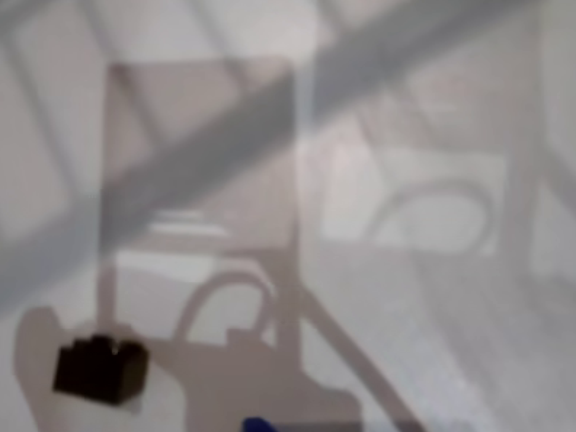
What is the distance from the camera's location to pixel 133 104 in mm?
148

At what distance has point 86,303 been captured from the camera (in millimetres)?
148

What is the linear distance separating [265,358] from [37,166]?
93mm

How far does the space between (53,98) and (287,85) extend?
3.03 inches

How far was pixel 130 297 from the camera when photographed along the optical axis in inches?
5.74

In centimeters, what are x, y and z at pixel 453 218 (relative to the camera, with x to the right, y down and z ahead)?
(4.0, 0.0, 13.2)

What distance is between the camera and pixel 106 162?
0.149 m

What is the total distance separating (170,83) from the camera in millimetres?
146

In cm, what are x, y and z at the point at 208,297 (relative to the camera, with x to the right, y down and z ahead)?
(-2.2, 2.3, 14.2)

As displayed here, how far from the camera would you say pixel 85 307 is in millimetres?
148

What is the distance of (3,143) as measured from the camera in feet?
0.514

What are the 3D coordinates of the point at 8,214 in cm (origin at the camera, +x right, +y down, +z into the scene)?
(-9.1, 0.0, 15.5)

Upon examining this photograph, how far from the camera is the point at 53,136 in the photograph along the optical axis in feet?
0.502

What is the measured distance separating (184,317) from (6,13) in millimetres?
119

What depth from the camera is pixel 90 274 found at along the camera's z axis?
148 millimetres
